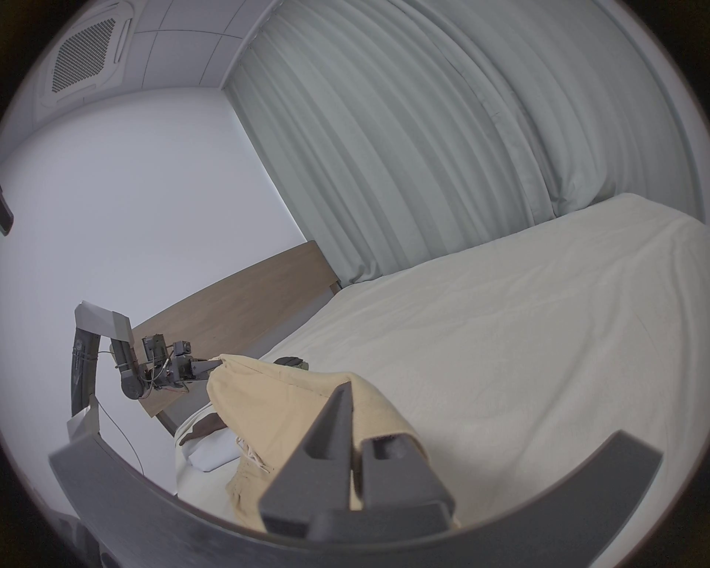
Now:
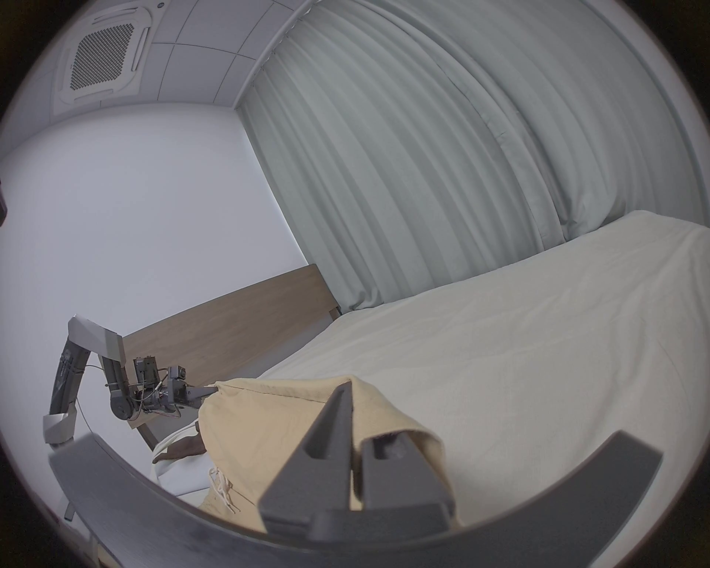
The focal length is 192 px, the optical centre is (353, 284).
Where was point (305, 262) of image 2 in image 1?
[304, 239]
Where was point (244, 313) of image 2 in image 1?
[250, 292]
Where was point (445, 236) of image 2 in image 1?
[440, 210]
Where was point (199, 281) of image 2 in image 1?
[203, 265]
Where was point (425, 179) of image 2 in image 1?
[421, 156]
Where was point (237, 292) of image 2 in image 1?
[241, 272]
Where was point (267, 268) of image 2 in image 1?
[268, 247]
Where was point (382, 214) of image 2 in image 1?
[380, 190]
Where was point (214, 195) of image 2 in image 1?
[210, 179]
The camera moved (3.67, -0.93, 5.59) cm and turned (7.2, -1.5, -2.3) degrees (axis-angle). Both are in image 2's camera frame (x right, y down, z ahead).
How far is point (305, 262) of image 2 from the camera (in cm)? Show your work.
Match in image 1: (304, 239)
Lens distortion: small
With the camera's turn undone = (304, 239) rotated by (-7.2, 1.5, 2.3) degrees = (312, 262)
Parallax in x = 312 - 305 = 7 px, too small to triangulate
Depth: about 153.6 cm
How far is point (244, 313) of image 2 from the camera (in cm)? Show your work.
Match in image 1: (250, 292)
Lens distortion: too large to triangulate
Depth: about 102.9 cm
